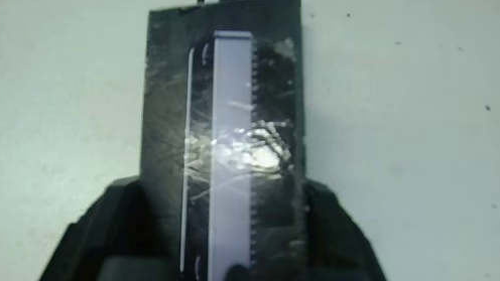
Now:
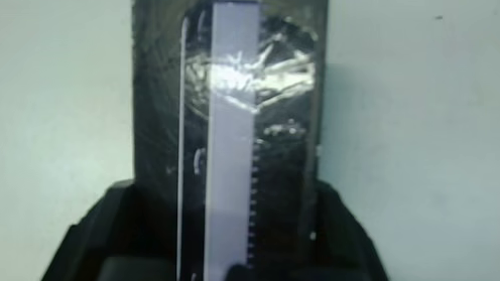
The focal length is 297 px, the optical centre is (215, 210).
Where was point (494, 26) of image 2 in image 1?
[438, 54]
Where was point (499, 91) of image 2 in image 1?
[438, 98]
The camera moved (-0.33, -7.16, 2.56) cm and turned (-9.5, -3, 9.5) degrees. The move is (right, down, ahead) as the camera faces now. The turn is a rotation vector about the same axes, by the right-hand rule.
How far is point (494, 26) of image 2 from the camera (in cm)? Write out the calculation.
Match in image 1: (438, 54)
Lens distortion: too large to triangulate
Depth ≈ 15.4 cm
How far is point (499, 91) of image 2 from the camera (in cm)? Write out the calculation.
Match in image 1: (438, 98)
Lens distortion: too large to triangulate
Depth ≈ 15.4 cm
